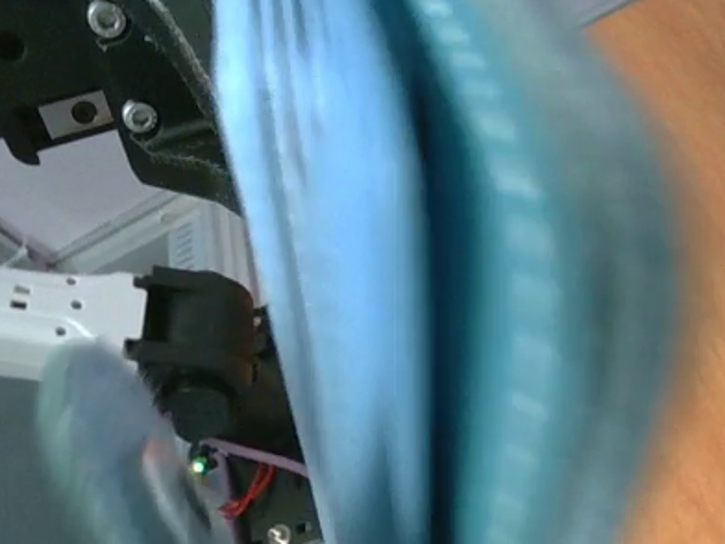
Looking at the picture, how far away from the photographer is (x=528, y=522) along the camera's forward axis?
6.5 cm

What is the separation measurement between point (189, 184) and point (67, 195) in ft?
2.080

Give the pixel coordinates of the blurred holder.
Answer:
[513,263]

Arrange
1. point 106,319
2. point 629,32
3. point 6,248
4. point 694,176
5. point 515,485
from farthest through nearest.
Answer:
point 6,248 > point 629,32 > point 694,176 > point 106,319 > point 515,485

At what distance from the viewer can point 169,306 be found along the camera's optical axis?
1.389 feet

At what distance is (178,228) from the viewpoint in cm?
71.3

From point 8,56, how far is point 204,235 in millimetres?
532

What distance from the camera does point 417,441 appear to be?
7.2 cm

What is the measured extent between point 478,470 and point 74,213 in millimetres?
747

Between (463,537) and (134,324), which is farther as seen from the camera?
(134,324)

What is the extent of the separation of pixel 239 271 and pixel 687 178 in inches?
14.22

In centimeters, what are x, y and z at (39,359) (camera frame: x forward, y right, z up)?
(39.8, -17.9, -4.9)

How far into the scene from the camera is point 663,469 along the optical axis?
394 millimetres

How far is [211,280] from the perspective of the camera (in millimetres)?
441

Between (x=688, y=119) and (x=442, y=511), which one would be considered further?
(x=688, y=119)

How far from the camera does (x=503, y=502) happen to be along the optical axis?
0.066m

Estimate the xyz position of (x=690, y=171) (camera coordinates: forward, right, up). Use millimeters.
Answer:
(493, 220, 67)

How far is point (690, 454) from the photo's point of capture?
0.392 metres
